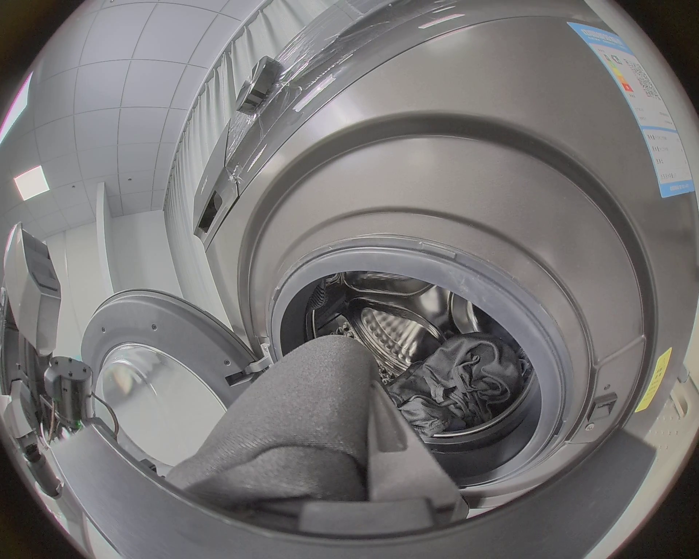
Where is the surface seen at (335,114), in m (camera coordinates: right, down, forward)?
(-0.010, -0.106, 0.098)

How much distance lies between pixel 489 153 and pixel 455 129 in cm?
2.1

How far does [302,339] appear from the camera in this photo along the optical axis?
276 millimetres

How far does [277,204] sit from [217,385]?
27.7 cm

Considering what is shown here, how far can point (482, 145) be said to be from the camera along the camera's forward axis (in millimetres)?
69

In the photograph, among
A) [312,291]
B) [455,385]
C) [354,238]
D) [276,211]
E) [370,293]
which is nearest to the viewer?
[354,238]

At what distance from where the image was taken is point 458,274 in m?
0.095

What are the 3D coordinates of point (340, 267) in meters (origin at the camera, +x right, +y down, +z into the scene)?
(-0.007, -0.009, 0.137)

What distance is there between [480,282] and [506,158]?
2.56 inches

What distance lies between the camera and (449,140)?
0.077 meters

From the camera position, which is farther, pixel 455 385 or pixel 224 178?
pixel 455 385

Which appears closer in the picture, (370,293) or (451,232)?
(451,232)

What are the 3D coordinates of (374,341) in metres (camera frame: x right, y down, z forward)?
(0.071, 0.187, 0.546)

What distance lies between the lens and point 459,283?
0.095 meters

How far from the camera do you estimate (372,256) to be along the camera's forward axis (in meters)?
0.121

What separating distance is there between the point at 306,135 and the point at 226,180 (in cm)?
13.3

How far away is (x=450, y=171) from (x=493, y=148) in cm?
2.5

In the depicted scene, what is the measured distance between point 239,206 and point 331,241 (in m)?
0.130

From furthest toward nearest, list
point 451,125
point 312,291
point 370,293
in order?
point 370,293, point 312,291, point 451,125

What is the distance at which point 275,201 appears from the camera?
0.532 feet

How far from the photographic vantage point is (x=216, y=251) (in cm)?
26.7

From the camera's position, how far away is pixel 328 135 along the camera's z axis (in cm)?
10.6

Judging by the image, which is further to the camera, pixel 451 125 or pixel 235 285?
pixel 235 285
